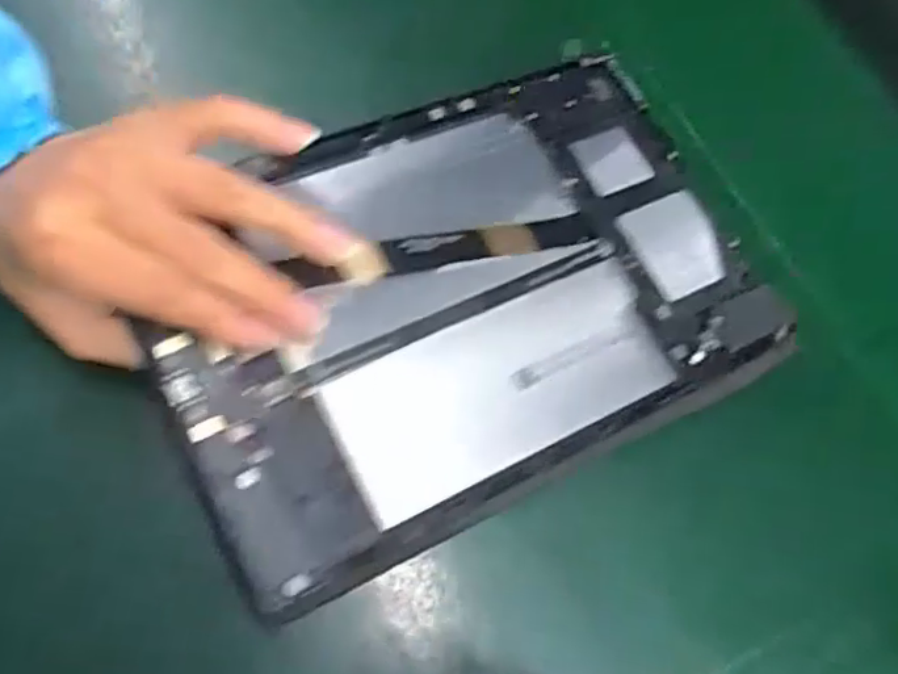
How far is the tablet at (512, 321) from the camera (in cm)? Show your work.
Edges: (180, 442), (687, 175)
Actual size: about 21.8 cm
Apparent size = sqrt((687 - 180)^2 + (442 - 175)^2) = 573 px
Focal length: about 770 px
Distance from the camera = focal length * actual size / apparent size = 770 * 21.8 / 573 = 29.3 cm
